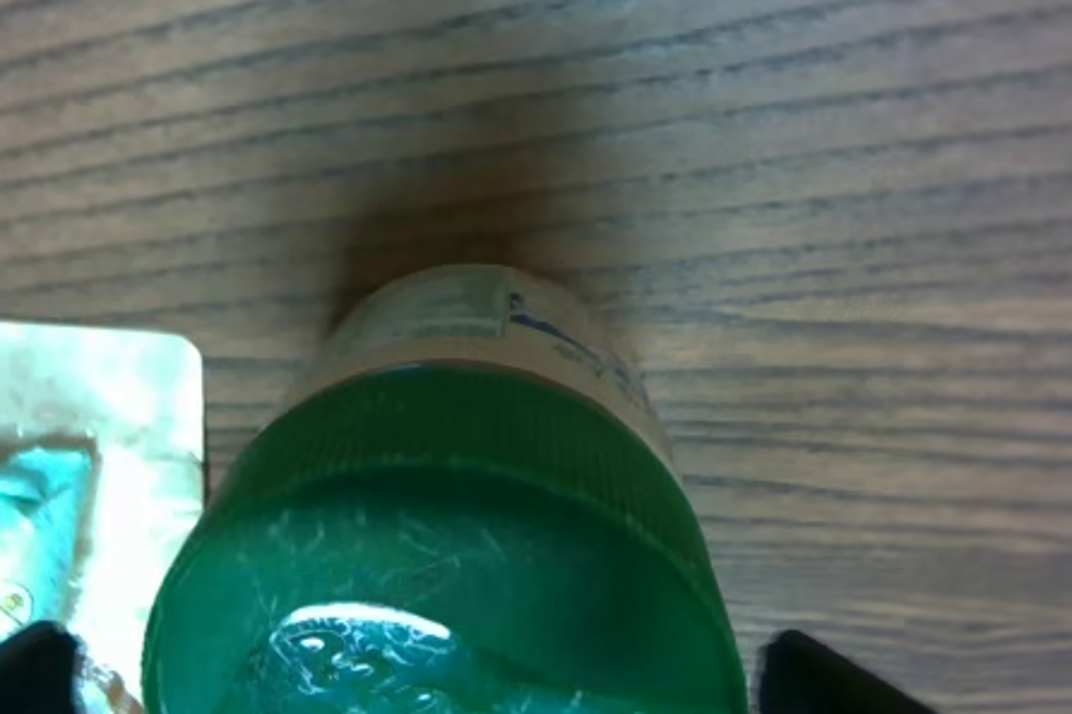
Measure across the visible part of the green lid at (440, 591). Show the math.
Actual size ≈ 5.6 cm
Edge pixels: (159, 591), (717, 591)
Size in the image = 717 - 159 = 558 px
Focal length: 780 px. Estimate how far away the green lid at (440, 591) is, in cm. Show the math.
Depth = focal length × actual size / size in the image = 780 × 5.6 / 558 = 7.8 cm
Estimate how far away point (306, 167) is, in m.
0.148
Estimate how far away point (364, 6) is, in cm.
13.7
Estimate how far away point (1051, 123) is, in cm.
13.3
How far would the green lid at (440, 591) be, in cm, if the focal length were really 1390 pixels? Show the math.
Depth = focal length × actual size / size in the image = 1390 × 5.6 / 558 = 13.9 cm
